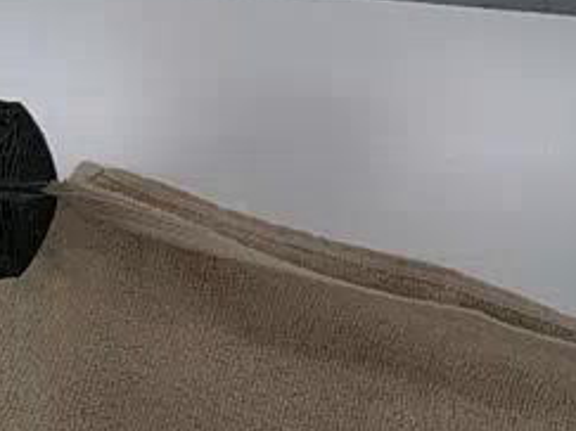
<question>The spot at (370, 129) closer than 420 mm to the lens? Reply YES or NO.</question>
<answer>YES</answer>
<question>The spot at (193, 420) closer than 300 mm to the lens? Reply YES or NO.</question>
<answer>YES</answer>
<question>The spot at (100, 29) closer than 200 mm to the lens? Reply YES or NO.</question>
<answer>NO</answer>
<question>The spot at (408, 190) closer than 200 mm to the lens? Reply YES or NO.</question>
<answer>NO</answer>
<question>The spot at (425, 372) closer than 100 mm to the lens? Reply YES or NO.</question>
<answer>NO</answer>
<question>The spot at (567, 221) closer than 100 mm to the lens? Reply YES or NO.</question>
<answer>NO</answer>
